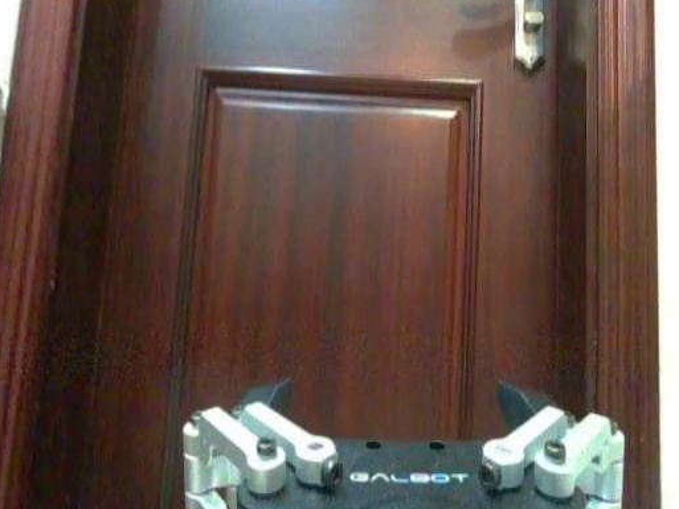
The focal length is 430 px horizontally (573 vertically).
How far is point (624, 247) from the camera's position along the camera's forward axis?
48.7 centimetres

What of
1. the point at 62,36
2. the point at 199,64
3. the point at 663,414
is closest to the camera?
the point at 663,414

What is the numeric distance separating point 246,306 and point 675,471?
1.874 feet

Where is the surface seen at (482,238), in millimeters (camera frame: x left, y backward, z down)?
(-211, -619, -18)

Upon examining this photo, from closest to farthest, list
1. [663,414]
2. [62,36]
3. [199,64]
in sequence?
[663,414] → [62,36] → [199,64]

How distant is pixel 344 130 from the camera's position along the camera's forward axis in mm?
660

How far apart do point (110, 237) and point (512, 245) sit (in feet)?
1.966

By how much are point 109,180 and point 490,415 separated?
24.27 inches

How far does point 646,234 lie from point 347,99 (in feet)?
1.396

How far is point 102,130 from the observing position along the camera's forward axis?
659mm

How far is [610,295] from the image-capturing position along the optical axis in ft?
1.601

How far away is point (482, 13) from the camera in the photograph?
2.130 feet

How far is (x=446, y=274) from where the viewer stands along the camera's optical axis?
62.1 cm

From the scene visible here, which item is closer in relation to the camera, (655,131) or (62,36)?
(655,131)

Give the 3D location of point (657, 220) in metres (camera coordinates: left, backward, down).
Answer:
(-0.377, -0.481, -0.031)

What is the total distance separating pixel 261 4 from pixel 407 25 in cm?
23.3

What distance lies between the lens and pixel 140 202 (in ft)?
2.245

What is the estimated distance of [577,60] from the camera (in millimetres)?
560

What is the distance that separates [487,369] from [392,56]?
0.381 metres

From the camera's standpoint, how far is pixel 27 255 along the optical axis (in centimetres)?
57.0

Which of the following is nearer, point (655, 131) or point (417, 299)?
point (655, 131)

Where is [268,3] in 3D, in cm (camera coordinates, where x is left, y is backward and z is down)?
(11.1, -69.5, -30.0)

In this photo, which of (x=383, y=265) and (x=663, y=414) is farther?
(x=383, y=265)
